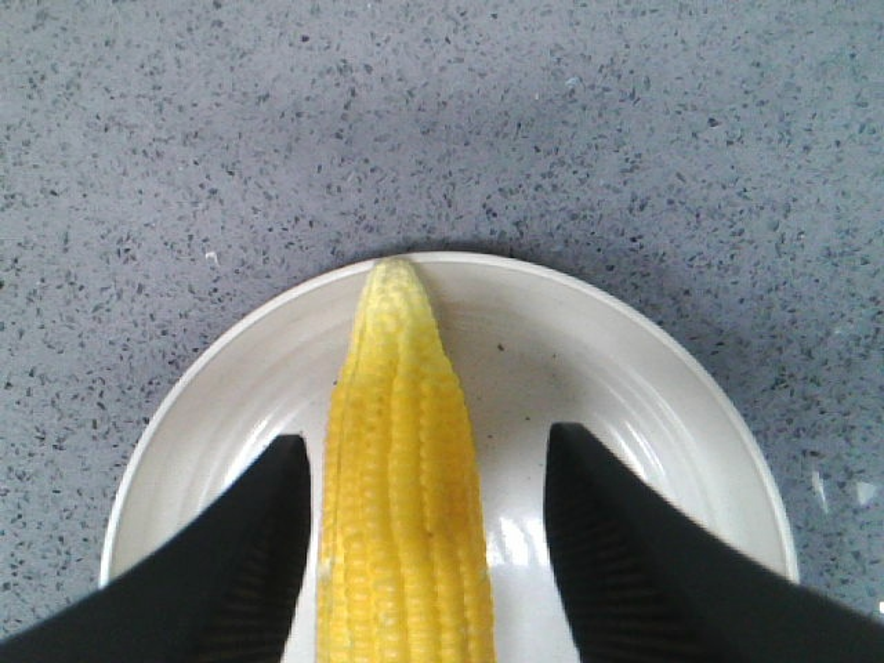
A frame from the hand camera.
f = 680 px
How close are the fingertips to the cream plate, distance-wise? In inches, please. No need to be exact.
4in
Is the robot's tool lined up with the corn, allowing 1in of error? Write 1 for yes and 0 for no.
0
